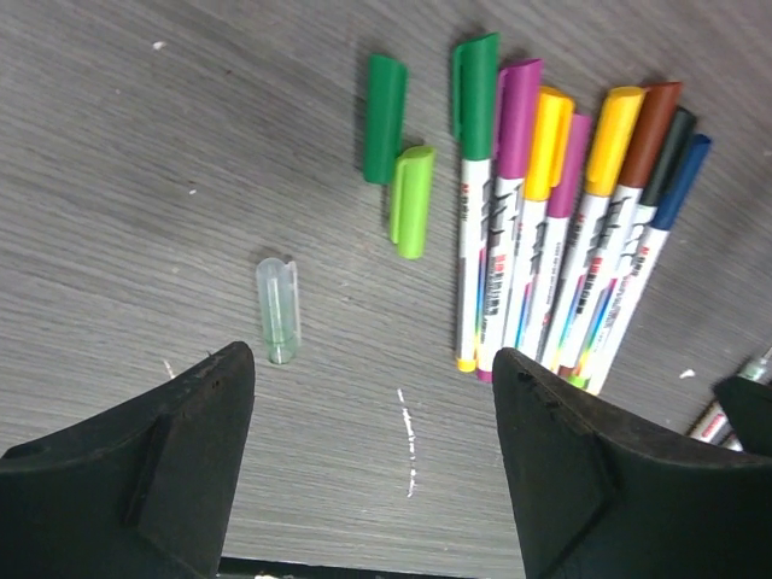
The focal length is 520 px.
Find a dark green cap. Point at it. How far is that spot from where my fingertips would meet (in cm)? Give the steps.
Where the fingertips would meet: at (371, 355), depth ≈ 14.9 cm
Dark green cap: at (474, 59), depth ≈ 17.0 cm
Ahead = object depth - fingertip depth = 17.0 - 14.9 = 2.1 cm
Right of the fingertips ≈ 3.4 cm
Down from the fingertips ≈ -9.4 cm
Straight-line distance = √(ahead² + right² + down²) = √(2.1² + 3.4² + (-9.4)²) = 10.2 cm
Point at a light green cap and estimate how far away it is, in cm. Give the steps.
Pixel: (413, 168)
Edges: (402, 256), (416, 146)
Size in the image = √((416 - 402)² + (256 - 146)²) = 111 px
True size ≈ 4.1 cm
Distance from the camera = focal length · true size / size in the image = 520 · 4.1 / 111 = 19.2 cm
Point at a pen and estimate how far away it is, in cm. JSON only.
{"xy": [520, 75], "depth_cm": 17.7}
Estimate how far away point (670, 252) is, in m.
0.253
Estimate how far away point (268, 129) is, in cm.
17.3
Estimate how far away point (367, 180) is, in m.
0.183
